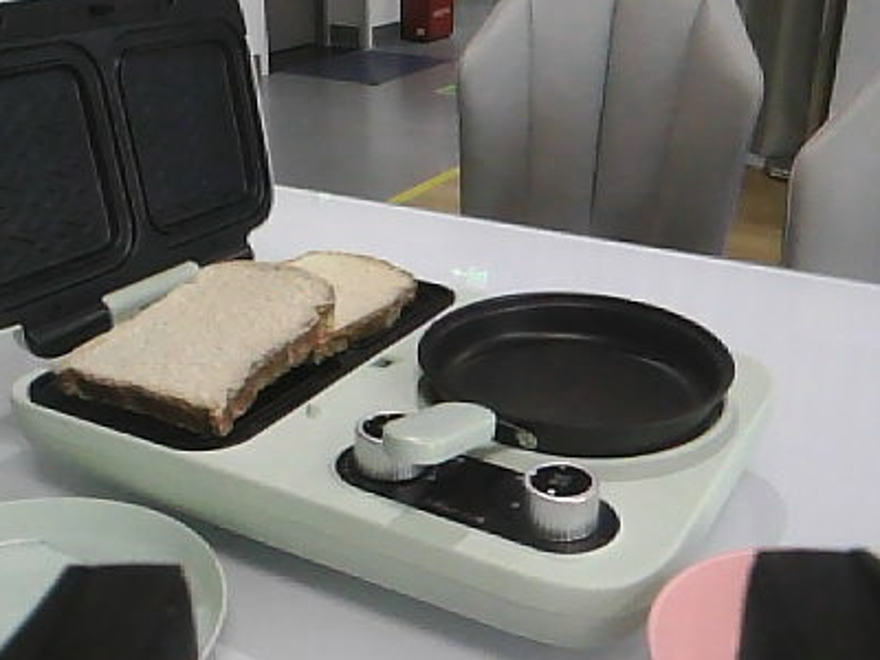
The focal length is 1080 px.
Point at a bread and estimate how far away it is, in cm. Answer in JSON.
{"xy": [188, 364], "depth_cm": 54.4}
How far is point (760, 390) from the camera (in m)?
0.575
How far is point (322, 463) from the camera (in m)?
0.495
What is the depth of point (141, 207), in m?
0.656
